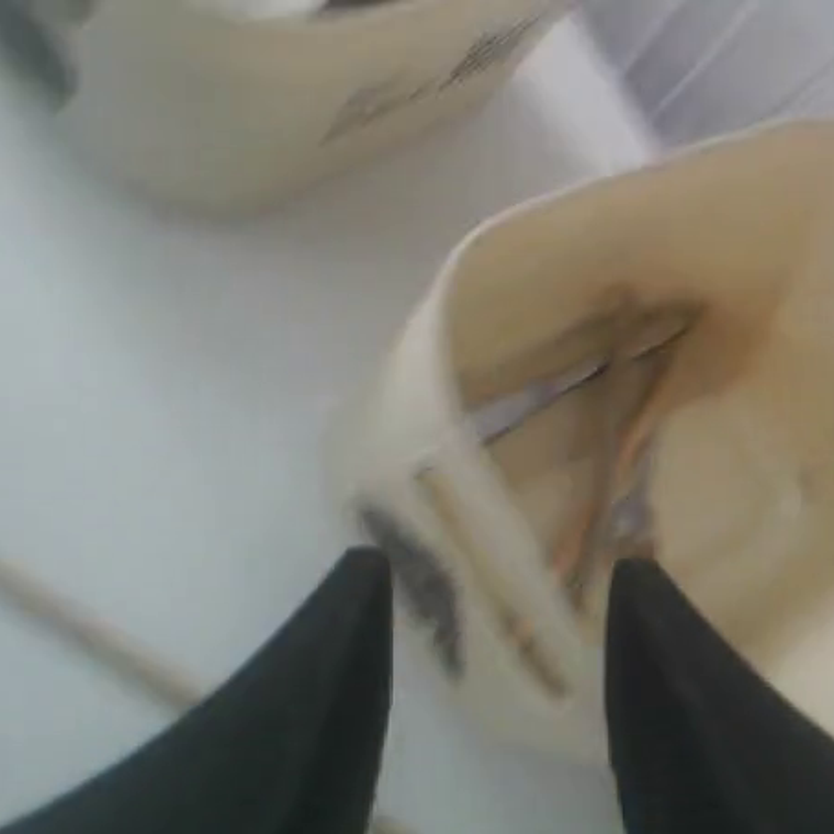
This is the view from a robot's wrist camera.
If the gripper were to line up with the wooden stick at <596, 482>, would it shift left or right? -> Right, I think.
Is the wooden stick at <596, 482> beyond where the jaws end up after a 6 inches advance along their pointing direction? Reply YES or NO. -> YES
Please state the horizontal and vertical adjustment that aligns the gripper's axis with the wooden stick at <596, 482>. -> The gripper should go 1.4 inches to the right and 3.7 inches down.
